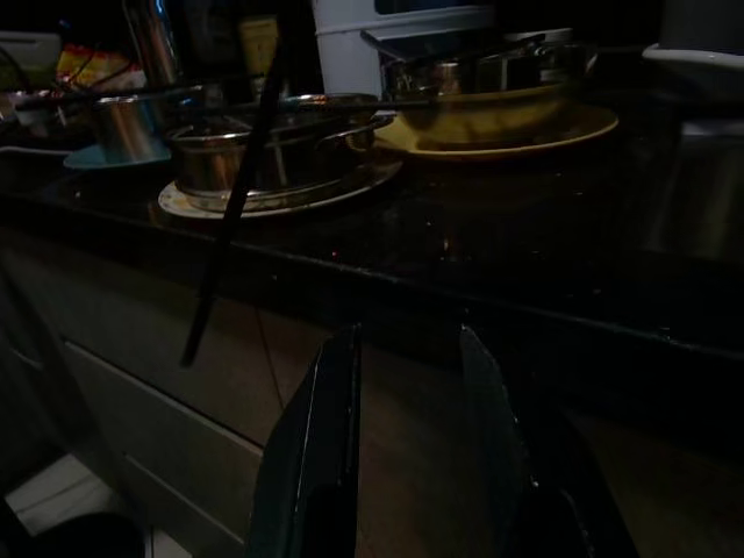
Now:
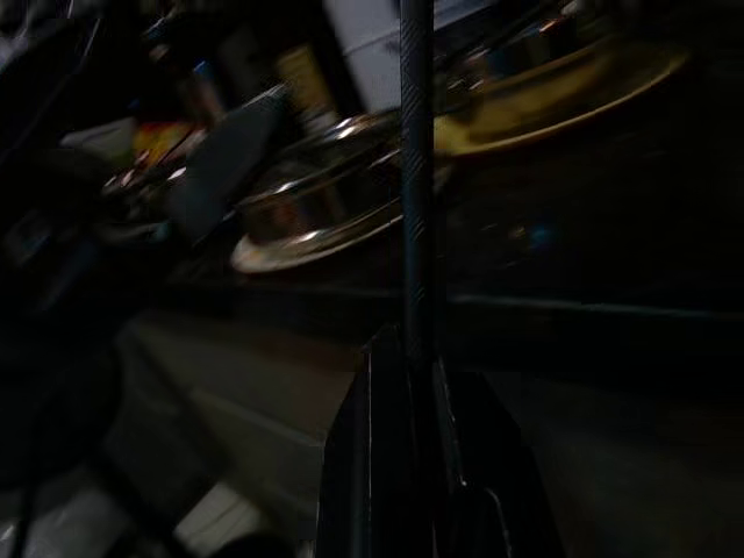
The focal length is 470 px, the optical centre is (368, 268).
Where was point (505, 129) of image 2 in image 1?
[456, 143]
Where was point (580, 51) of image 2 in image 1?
[538, 89]
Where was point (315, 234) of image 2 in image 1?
[252, 193]
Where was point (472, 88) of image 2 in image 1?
[439, 95]
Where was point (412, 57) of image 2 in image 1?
moved
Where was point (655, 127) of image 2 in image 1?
[587, 172]
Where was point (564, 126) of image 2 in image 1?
[510, 152]
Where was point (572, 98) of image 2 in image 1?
[522, 129]
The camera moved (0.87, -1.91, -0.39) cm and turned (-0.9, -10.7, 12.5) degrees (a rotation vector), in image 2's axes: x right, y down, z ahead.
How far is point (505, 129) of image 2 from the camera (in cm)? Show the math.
Same point in image 1: (456, 143)
Lens distortion: small
With the camera's turn undone = (456, 143) rotated by (0.9, 10.7, -12.5) degrees = (519, 102)
Disparity in y = 102 - 129 = -27 px
Pixels from centre = 102 - 268 = -166 px
Depth = (focal length × move down - pixels from centre × move ahead) / disparity = (470 × (-1.91) - (-166) × (-0.39)) / (-27) = (-897.7 - 64.74) / (-27) = -962.44 / (-27) = 35.6 cm
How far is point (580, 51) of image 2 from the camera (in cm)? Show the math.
Same point in image 1: (538, 89)
Lens distortion: small
With the camera's turn undone = (538, 89) rotated by (0.9, 10.7, -12.5) degrees = (597, 20)
Disparity in y = 20 - 51 = -31 px
Pixels from centre = 20 - 268 = -248 px
Depth = (focal length × move down - pixels from centre × move ahead) / disparity = (470 × (-1.91) - (-248) × (-0.39)) / (-31) = (-897.7 - 96.72) / (-31) = -994.42 / (-31) = 32.1 cm
